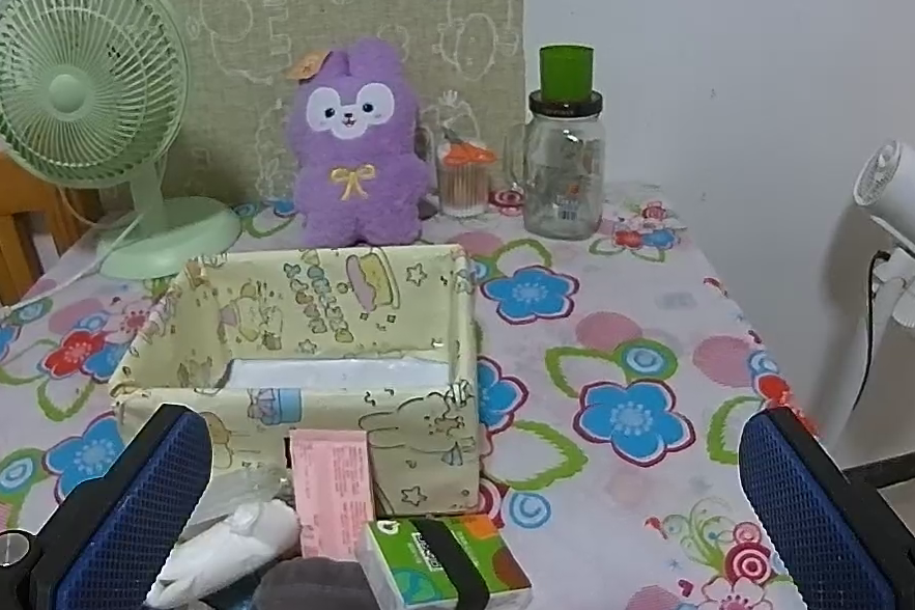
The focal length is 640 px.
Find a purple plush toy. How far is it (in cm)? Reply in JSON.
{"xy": [361, 181], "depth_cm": 61.3}
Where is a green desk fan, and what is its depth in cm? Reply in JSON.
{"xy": [84, 78], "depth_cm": 46.1}
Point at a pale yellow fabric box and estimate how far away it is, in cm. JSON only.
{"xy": [366, 303], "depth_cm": 43.6}
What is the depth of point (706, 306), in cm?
51.9
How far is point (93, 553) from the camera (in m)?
0.065
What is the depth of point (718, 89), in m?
0.716
